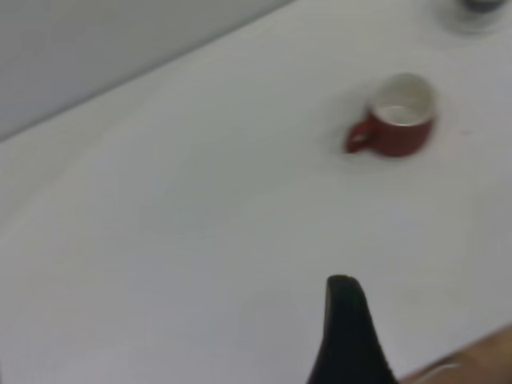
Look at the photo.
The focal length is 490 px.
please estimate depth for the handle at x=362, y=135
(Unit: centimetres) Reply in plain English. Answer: The distance between the lens and the handle at x=362, y=135 is 66.3 cm.
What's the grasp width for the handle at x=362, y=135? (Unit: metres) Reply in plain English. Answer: Width-wise, the handle at x=362, y=135 comes in at 0.047 m.
